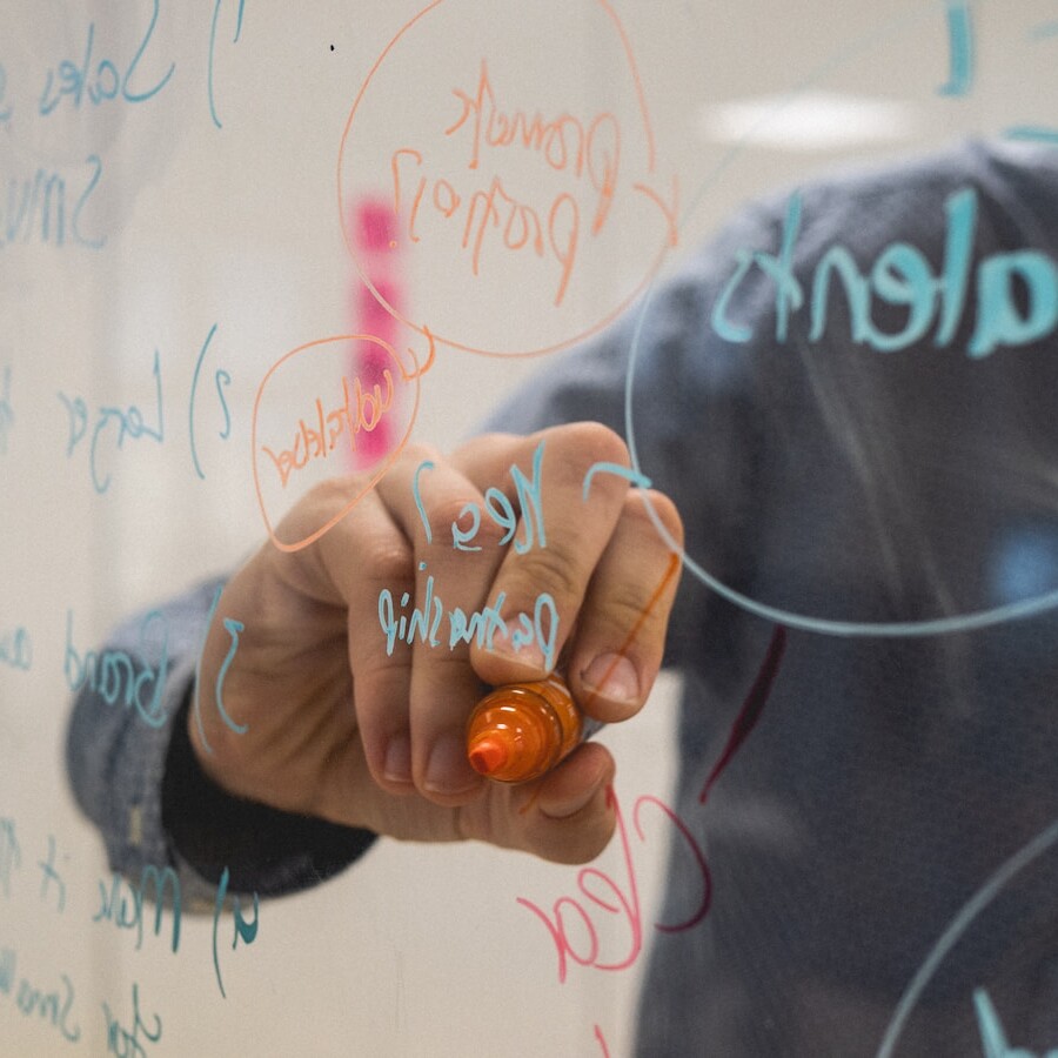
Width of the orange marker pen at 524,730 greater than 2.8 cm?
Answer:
No
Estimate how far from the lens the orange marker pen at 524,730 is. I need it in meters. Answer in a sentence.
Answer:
In this image, the depth of the orange marker pen at 524,730 is roughly 0.322 m.
